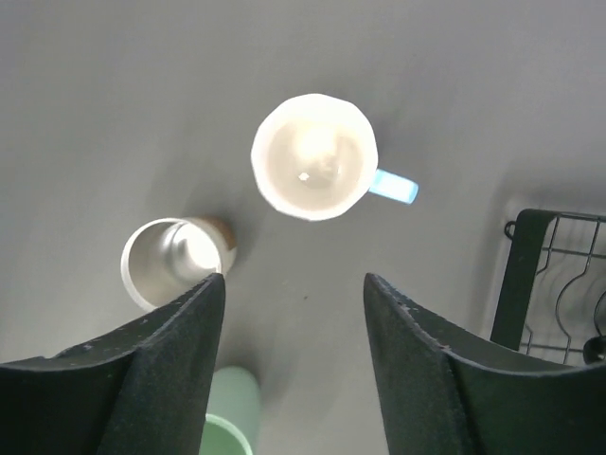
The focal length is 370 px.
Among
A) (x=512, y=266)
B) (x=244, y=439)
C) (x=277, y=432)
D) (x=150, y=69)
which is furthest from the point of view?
(x=277, y=432)

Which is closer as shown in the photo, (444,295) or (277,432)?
(444,295)

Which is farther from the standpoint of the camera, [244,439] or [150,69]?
[150,69]

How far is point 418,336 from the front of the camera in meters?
0.085

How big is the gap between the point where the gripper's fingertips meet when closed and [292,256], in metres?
0.215

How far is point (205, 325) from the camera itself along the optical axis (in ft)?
0.382

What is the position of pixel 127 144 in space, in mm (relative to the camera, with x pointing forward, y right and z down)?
(358, -170, -83)

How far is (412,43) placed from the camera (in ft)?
1.101

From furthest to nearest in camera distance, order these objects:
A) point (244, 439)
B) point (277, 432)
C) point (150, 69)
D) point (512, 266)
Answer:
point (277, 432), point (150, 69), point (512, 266), point (244, 439)

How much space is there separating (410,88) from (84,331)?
15.94 inches

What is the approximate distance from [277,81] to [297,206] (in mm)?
158

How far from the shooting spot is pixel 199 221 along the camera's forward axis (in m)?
0.307

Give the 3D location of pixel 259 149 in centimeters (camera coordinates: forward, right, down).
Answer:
(24.2, -2.8, -5.3)

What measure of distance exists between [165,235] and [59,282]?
151 mm

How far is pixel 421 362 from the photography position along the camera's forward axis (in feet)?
0.262

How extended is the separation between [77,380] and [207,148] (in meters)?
0.326

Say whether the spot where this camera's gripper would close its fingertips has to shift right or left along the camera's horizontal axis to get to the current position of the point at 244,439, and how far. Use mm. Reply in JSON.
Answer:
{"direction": "left", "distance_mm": 40}

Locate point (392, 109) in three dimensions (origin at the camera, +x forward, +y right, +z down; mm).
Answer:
(343, 83, -112)

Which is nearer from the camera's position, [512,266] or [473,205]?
[512,266]

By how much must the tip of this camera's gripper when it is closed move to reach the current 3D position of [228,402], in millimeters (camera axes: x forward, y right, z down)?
(154, -57, 121)

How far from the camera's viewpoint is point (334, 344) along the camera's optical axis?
373 millimetres

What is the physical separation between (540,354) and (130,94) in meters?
0.463

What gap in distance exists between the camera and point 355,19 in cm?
33.5

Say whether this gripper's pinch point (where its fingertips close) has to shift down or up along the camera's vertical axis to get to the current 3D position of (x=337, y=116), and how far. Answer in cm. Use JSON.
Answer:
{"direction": "up", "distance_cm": 9.3}

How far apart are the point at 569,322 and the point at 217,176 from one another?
36.0cm

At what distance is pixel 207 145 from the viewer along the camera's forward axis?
35.4cm

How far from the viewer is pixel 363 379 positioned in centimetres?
37.6
